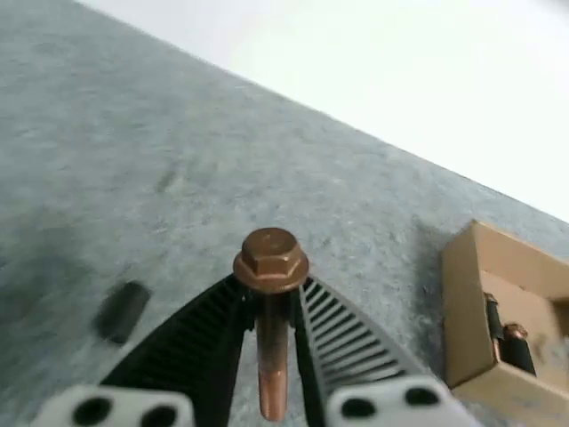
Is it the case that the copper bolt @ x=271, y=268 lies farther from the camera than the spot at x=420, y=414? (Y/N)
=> Y.
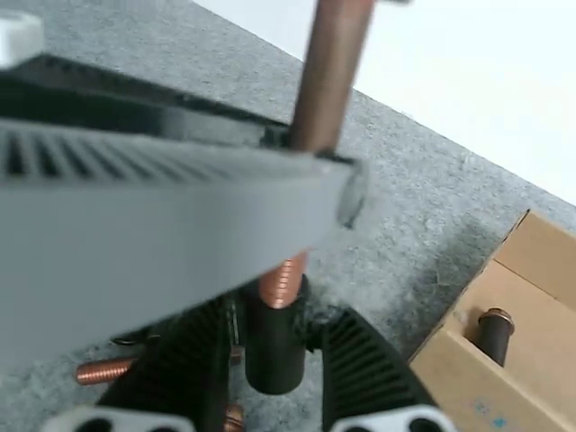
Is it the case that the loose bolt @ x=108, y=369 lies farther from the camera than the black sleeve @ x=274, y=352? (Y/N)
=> Y.
